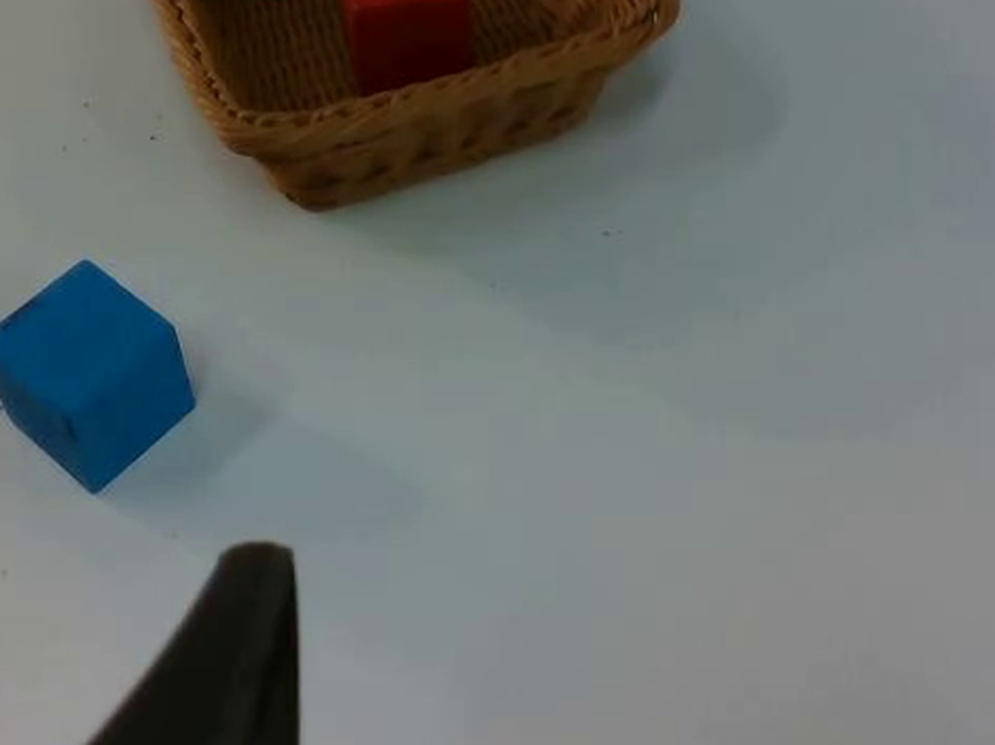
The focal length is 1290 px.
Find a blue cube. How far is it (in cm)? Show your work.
Position in the image: (89, 373)
Edge pixels: (30, 299), (152, 445)
Size in the image = √((152 - 30)² + (445 - 299)²) = 190 px
Actual size ≈ 6.7 cm
Distance = focal length · actual size / size in the image = 1290 · 6.7 / 190 = 45.5 cm
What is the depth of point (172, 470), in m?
0.45
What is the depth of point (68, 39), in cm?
61.2
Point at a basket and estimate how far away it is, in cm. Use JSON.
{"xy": [396, 140], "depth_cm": 49.5}
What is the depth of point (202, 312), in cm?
49.9
